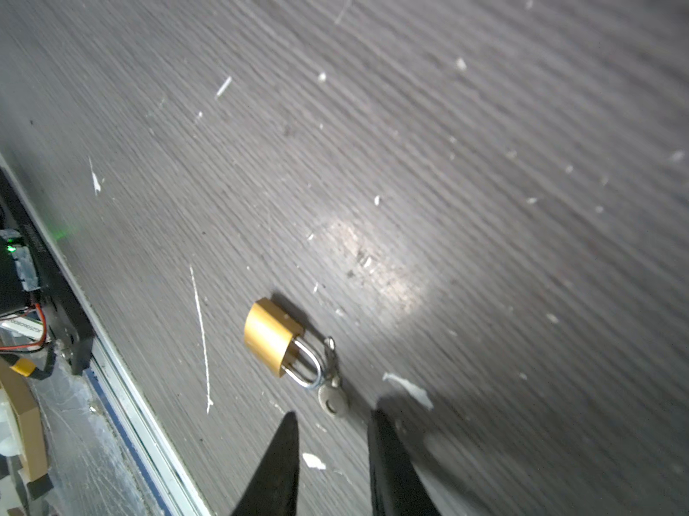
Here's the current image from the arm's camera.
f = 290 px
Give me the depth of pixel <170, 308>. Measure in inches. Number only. 6.0
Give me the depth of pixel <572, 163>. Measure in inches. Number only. 2.3
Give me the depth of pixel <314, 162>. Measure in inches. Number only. 3.5
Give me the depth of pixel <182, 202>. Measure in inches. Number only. 5.0
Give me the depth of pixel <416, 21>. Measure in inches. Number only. 2.6
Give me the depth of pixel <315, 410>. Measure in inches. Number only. 4.4
